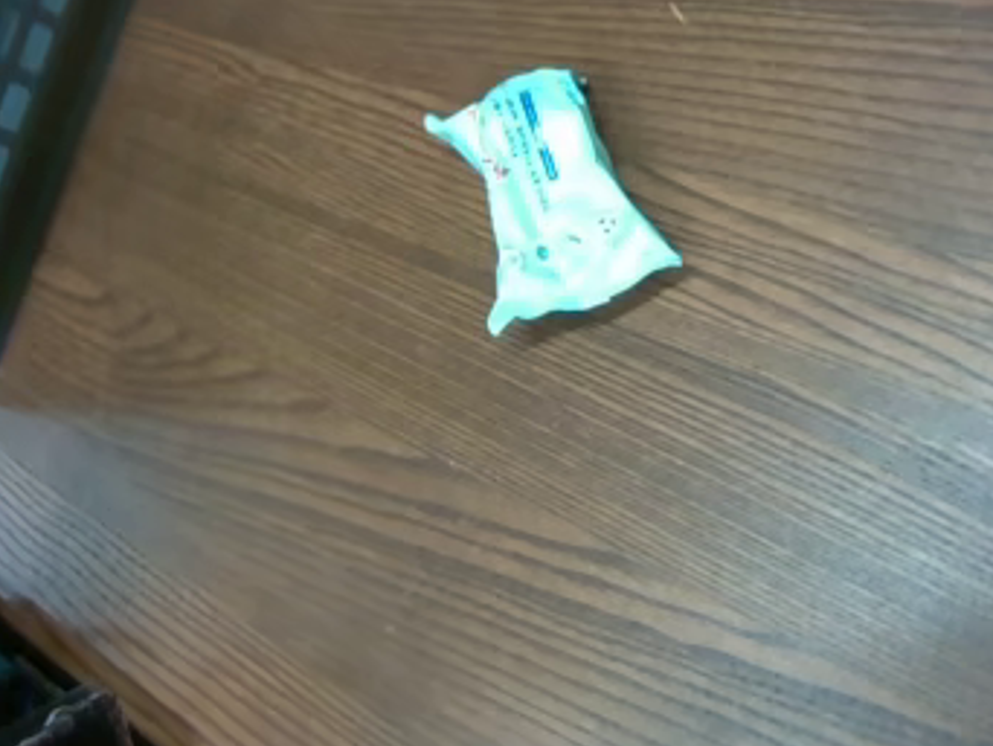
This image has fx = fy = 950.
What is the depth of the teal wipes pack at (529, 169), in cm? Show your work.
Real size ≈ 10.7 cm
Edges: (493, 89), (590, 307)
Size in pixels = √((590 - 493)² + (307 - 89)²) = 239 px
Depth = focal length · real size / size in pixels = 950 · 10.7 / 239 = 42.5 cm
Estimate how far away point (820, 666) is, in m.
0.364
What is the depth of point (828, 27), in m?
0.398
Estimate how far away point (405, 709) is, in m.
0.437
